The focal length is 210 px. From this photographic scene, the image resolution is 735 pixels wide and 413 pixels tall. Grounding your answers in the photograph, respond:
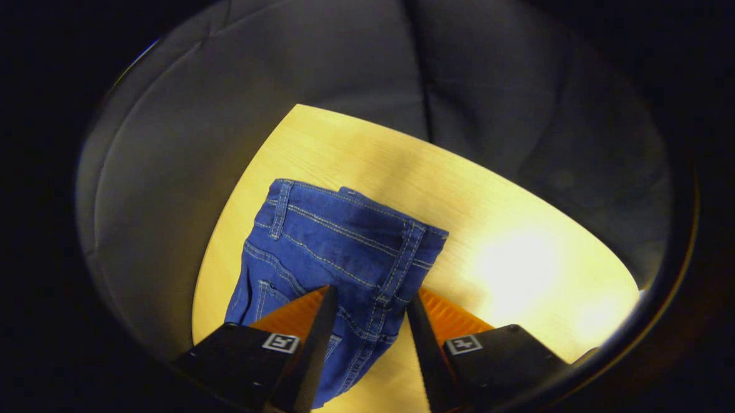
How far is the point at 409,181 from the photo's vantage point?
0.564 feet

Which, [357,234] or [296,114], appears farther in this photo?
[296,114]

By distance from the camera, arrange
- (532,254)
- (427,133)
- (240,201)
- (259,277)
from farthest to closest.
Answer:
(427,133), (240,201), (259,277), (532,254)

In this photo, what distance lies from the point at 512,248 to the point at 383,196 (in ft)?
0.41

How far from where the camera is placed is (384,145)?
189 millimetres

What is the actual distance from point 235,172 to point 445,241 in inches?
11.37

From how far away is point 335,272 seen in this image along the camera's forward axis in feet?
0.51

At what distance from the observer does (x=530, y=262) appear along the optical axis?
121 millimetres

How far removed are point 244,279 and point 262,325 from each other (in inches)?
4.97

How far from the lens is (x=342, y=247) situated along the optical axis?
0.16 metres

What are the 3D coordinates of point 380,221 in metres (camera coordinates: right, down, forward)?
(0.010, 0.014, 0.158)

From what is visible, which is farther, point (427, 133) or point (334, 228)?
point (427, 133)

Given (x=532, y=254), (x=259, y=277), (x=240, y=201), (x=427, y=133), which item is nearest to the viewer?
(x=532, y=254)

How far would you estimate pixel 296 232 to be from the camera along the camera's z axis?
6.90 inches

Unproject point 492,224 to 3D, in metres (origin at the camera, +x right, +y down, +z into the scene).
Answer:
(0.103, 0.017, 0.140)

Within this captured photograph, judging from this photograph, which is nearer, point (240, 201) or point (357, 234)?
point (357, 234)

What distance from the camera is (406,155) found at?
179mm

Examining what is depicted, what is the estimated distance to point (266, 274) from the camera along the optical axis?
170 millimetres

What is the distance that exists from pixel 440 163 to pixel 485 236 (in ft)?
0.27

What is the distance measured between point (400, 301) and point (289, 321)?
0.280ft

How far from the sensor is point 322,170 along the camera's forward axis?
0.20 metres

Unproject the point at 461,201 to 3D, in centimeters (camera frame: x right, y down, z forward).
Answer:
(7.8, -0.5, 15.4)

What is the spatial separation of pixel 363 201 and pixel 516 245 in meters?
0.14
